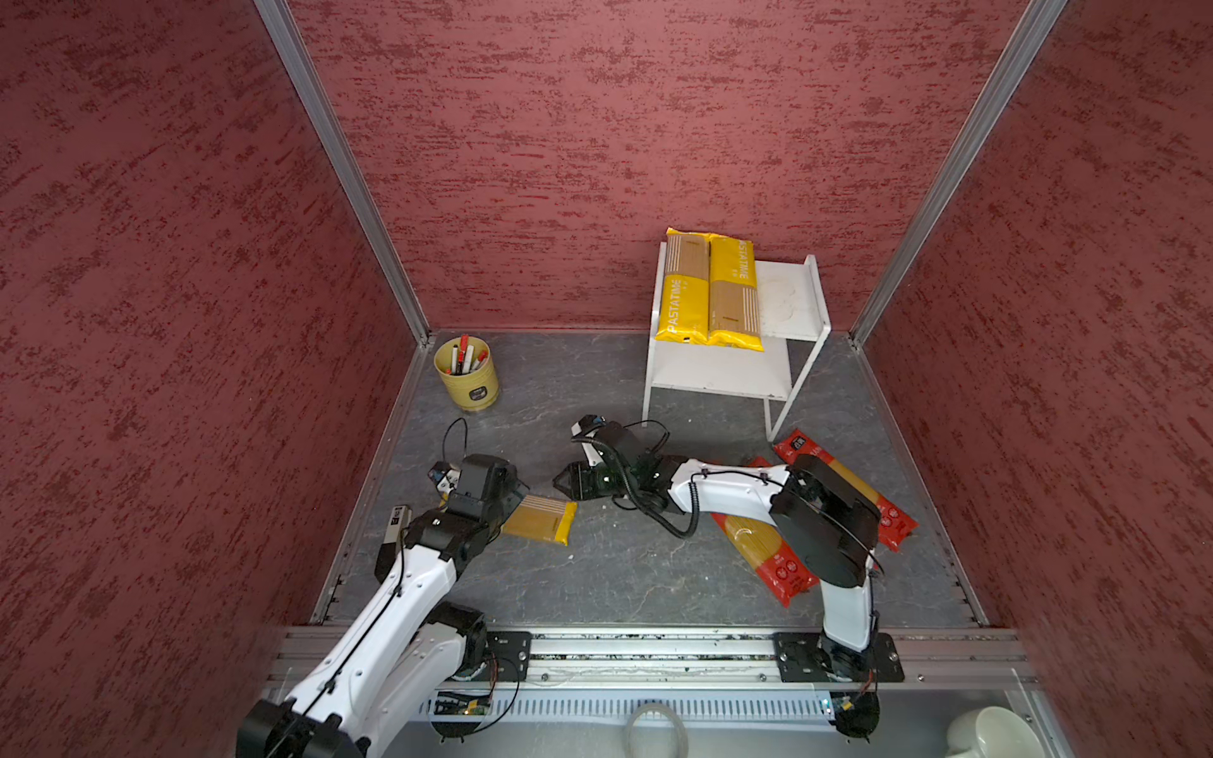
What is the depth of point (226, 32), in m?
0.65
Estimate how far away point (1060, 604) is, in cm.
70.1
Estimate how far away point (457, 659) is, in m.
0.63
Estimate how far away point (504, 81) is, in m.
0.79
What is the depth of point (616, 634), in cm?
78.7
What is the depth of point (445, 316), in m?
1.24
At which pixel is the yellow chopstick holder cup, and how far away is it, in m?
(465, 366), 1.022 m
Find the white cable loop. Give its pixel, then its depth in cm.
(659, 707), 71.4 cm
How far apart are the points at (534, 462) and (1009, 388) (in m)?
0.90
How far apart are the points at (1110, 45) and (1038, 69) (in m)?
0.12
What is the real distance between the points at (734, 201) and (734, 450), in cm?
53.4
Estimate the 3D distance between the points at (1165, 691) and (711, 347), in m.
0.71
